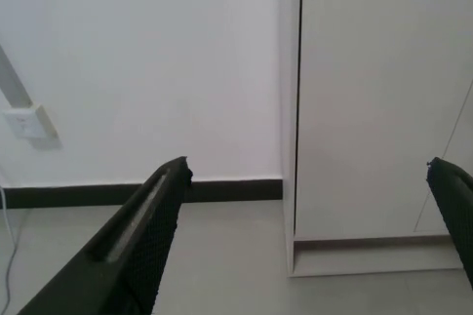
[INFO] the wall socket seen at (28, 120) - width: 6.7 centimeters
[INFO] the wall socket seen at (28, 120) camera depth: 58.3 centimeters
